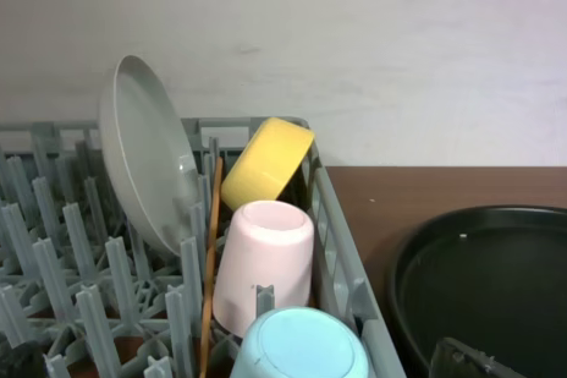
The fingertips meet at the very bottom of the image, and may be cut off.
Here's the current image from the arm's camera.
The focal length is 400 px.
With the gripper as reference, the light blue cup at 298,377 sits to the right.
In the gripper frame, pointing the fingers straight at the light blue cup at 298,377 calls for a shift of 2 centimetres right and 6 centimetres down.
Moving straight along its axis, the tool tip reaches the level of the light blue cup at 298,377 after 5 centimetres.
